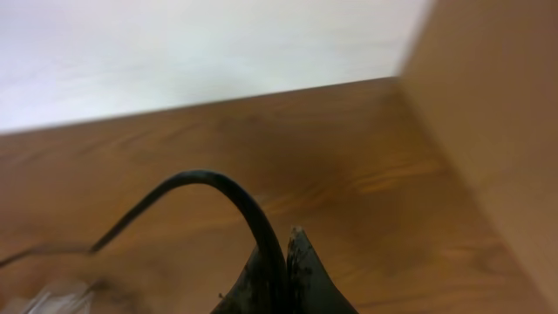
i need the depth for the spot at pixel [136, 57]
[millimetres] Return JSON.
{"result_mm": 613}
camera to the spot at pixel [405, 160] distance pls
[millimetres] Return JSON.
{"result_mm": 731}
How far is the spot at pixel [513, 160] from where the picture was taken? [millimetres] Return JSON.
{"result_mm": 570}
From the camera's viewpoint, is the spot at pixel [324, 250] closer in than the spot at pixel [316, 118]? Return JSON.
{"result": true}
